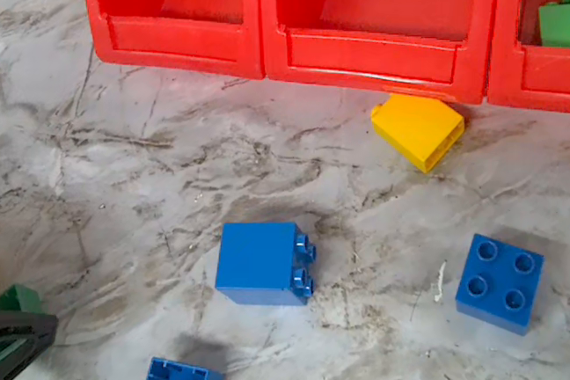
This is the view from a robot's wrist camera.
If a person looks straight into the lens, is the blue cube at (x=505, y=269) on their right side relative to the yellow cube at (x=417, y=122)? no
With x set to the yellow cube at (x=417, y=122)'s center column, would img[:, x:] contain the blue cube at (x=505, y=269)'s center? yes
